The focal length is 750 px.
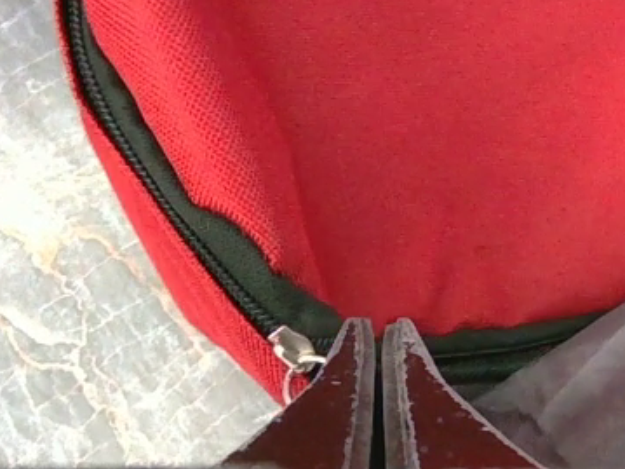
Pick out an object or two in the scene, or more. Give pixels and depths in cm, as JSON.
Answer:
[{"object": "metal zipper slider", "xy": [293, 351], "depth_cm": 15.4}]

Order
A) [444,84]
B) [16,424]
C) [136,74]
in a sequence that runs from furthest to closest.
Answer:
1. [16,424]
2. [444,84]
3. [136,74]

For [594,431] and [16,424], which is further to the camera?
[16,424]

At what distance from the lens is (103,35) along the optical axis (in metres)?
0.16

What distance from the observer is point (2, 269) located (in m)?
0.28

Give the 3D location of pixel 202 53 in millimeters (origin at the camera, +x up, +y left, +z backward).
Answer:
(37, 22, -159)

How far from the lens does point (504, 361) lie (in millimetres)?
233

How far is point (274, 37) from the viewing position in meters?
0.22

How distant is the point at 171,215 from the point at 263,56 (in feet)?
0.24

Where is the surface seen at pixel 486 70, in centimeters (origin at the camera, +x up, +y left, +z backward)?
(5.0, -5.4, -22.7)

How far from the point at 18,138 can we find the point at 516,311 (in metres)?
0.18

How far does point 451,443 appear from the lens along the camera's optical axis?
0.08 metres

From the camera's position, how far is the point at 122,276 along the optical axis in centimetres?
27.5

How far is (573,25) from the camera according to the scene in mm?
228

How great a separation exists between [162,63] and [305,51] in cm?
7.2

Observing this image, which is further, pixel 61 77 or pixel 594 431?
pixel 61 77

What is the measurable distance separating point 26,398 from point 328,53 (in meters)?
0.16

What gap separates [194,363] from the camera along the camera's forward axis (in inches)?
10.76
